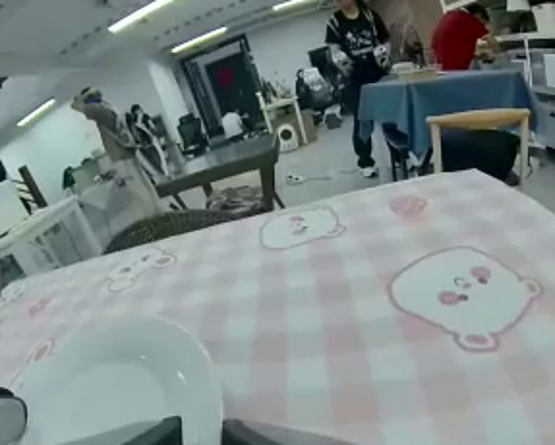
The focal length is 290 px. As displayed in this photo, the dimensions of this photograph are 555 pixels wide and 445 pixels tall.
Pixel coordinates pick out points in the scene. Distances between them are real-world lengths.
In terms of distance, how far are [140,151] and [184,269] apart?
3.088 meters

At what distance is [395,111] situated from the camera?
1496 millimetres

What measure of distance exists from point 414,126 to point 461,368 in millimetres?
1372

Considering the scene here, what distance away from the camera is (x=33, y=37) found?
275.6 cm

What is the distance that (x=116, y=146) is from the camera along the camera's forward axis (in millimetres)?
2776

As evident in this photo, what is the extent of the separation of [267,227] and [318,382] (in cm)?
19.3

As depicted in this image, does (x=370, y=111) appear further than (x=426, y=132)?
Yes

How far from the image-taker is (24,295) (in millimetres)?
313

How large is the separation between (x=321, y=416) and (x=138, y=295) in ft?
0.648

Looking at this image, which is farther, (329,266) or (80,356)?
(329,266)

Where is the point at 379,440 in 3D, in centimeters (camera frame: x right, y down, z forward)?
(4.5, 8.3, 9.8)

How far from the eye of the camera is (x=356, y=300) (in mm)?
178

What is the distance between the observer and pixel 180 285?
239 millimetres

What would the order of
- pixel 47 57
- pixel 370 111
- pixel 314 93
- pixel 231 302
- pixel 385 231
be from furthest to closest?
pixel 314 93 > pixel 47 57 > pixel 370 111 > pixel 385 231 > pixel 231 302

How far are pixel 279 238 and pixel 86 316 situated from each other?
0.658 ft

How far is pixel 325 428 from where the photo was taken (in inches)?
4.19

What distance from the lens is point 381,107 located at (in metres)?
1.693

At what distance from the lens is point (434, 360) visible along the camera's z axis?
12.7cm

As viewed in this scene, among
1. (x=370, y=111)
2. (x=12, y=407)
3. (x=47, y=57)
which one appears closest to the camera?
(x=12, y=407)

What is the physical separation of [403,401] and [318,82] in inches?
245.37

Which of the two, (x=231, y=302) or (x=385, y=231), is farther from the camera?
(x=385, y=231)

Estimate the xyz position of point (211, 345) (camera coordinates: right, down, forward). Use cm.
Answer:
(-3.8, 7.5, 16.5)

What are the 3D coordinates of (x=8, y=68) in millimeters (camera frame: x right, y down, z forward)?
(-3264, -2208, 2648)
